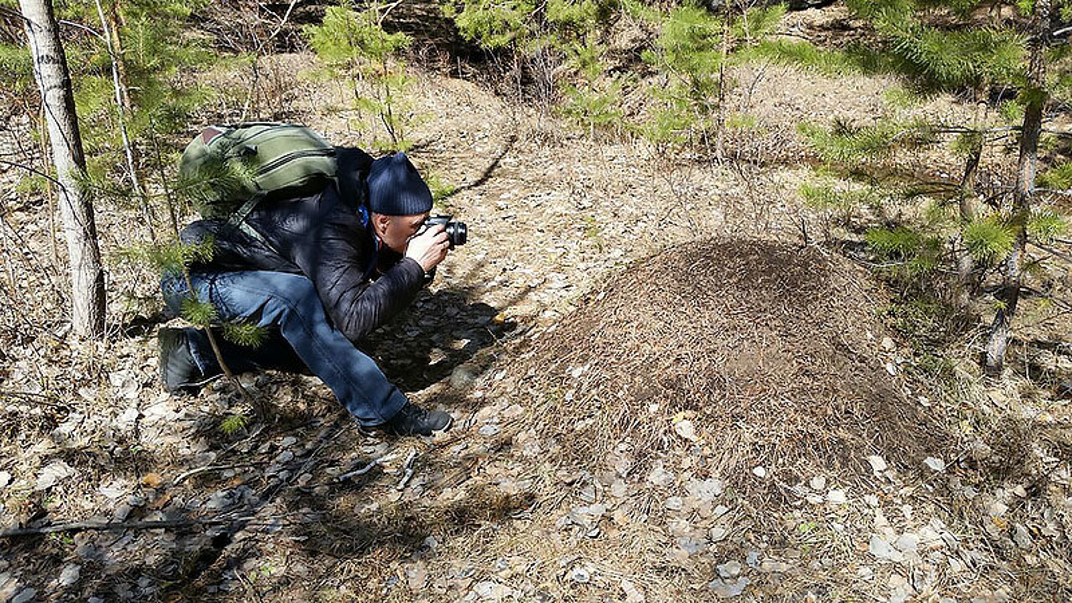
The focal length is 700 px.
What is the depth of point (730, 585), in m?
2.59
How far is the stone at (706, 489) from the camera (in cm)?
299.8
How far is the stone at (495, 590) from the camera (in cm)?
259.7
